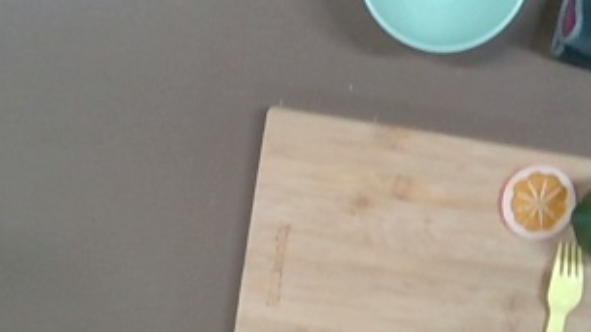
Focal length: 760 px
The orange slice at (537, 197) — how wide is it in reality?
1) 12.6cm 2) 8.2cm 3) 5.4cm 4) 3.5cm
3) 5.4cm
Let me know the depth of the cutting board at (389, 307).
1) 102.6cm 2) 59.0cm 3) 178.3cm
2) 59.0cm
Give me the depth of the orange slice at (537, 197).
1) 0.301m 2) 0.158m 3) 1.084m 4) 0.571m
4) 0.571m
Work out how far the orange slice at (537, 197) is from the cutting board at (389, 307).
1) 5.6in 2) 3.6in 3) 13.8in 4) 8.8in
1) 5.6in
